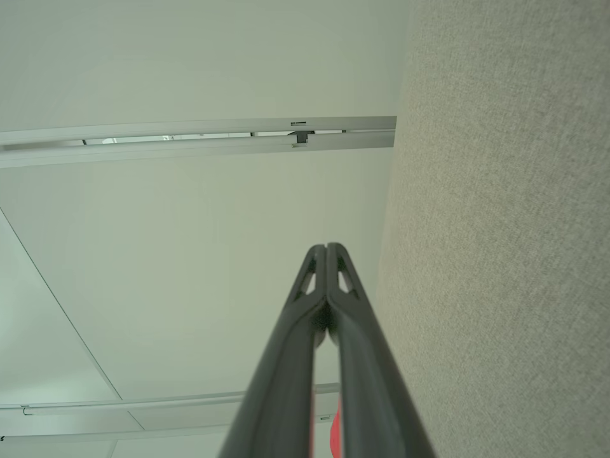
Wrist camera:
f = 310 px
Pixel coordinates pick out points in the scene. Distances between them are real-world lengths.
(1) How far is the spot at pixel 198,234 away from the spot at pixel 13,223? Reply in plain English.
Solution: I get 48.2 centimeters.
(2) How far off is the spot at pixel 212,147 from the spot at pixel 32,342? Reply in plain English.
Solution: About 97.2 centimeters apart.
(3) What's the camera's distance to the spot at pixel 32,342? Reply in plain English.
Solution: Somewhere near 106.4 centimeters.
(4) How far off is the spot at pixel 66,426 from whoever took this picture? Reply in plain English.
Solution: Estimated at 135.6 centimeters.
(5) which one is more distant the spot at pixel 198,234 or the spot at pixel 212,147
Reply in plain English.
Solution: I'd go with the spot at pixel 198,234.
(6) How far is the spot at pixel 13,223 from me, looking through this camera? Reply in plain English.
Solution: It's 82.2 centimeters away.
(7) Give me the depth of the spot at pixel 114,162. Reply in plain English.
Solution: I'd estimate 74.6 centimeters.
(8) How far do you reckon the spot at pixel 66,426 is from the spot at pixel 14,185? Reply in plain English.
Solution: About 118.4 centimeters apart.
